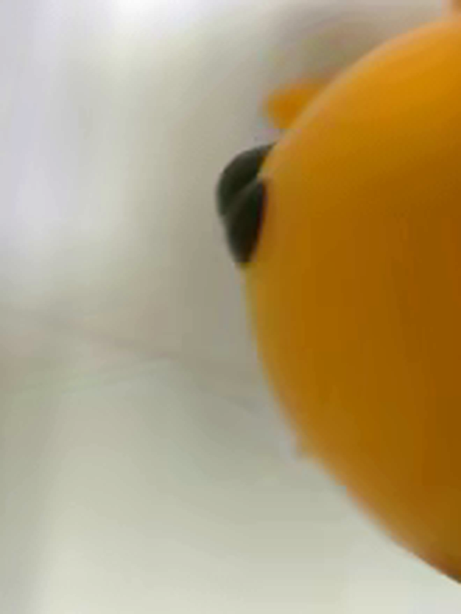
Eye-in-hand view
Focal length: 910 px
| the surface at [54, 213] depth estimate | 0.228 metres. |
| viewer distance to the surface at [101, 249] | 0.226 metres. |
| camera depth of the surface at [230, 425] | 0.229 metres. |
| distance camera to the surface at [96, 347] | 0.235 metres. |
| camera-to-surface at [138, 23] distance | 0.207 metres. |
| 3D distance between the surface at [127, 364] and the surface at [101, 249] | 0.030 metres. |
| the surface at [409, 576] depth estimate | 0.224 metres. |
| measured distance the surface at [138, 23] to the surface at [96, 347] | 0.083 metres. |
